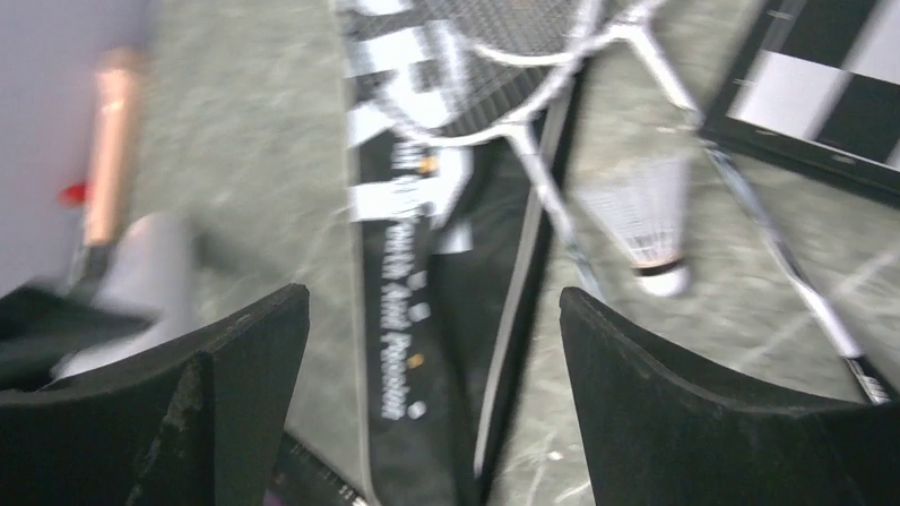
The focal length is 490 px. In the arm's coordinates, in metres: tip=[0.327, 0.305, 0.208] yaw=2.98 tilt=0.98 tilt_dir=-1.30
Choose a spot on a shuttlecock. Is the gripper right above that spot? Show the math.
Shuttlecock: at (647, 217)
Going straight down, the gripper lands at: (602, 256)
Error right in the image: about 0.031 m
Error up in the image: about 0.024 m
Image right, in the arm's axes = (cos(yaw), sin(yaw)) = (cos(2.98), sin(2.98)) = (-0.987, 0.161)
Image up, in the arm's axes = (-sin(yaw), cos(yaw)) = (-0.161, -0.987)
Move = error right * image right + error up * image up = 0.031 * (-0.987, 0.161) + 0.024 * (-0.161, -0.987) = (-0.034, -0.019) m
New position = tip + move = (0.327, 0.305) + (-0.034, -0.019) = (0.293, 0.286) m
Distance to move = sqrt((-0.034)^2 + (-0.019)^2) = 0.039 m
Lined up (within 0.02 m)? 0.039 >= 0.02, so no
